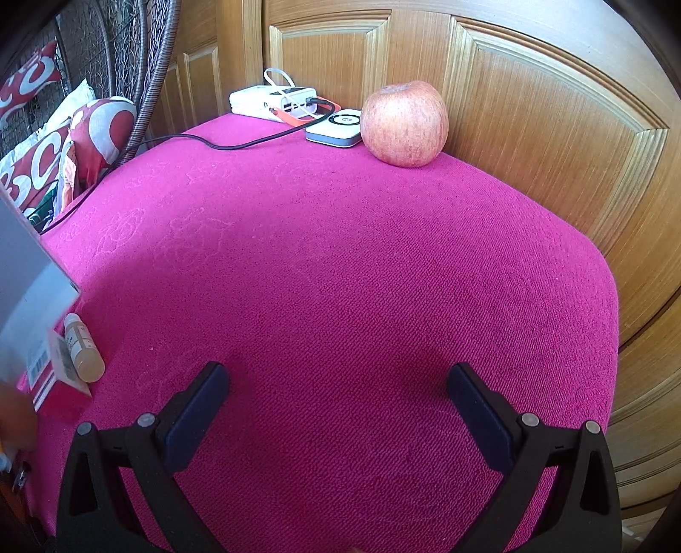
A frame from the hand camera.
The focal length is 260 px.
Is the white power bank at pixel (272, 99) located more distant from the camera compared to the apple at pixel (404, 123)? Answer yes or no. yes
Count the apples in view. One apple
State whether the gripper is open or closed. The gripper is open.
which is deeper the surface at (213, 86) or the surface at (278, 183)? the surface at (213, 86)
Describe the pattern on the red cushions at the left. They have white ring and swirl shapes on a red background.
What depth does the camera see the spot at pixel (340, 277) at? 14.4 centimetres
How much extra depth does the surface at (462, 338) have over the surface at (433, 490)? 4.2 centimetres
